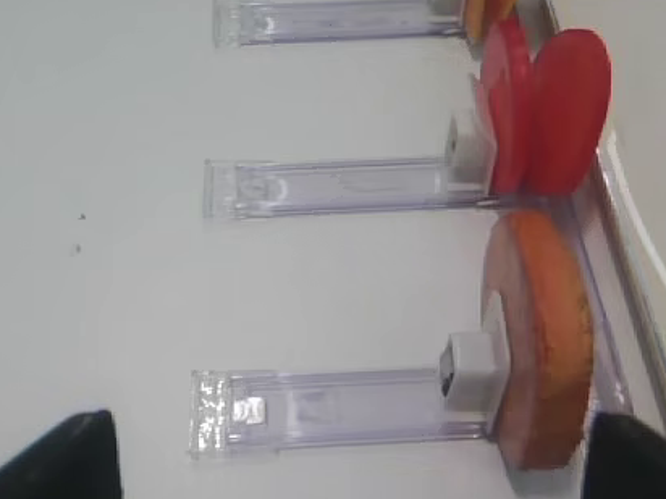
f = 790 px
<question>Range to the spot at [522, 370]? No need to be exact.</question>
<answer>Around 27 centimetres.</answer>
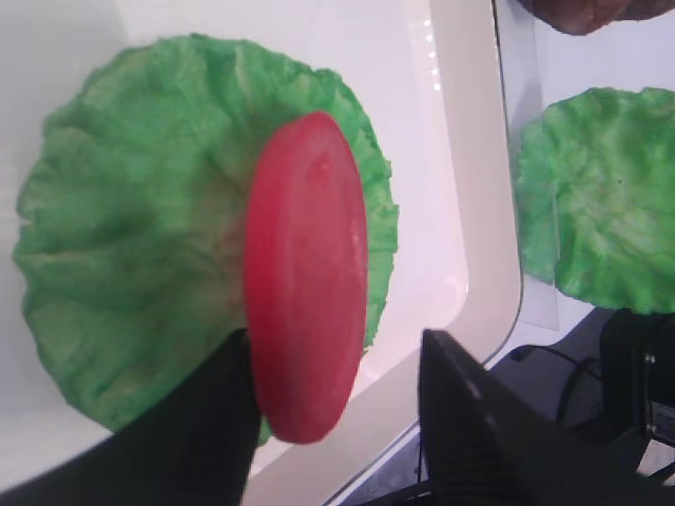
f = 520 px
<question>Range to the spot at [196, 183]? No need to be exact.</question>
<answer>Around 14 centimetres.</answer>
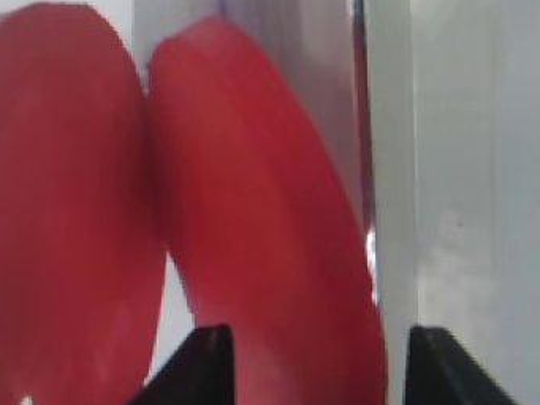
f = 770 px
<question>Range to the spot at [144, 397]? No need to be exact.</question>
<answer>Around 10 centimetres.</answer>
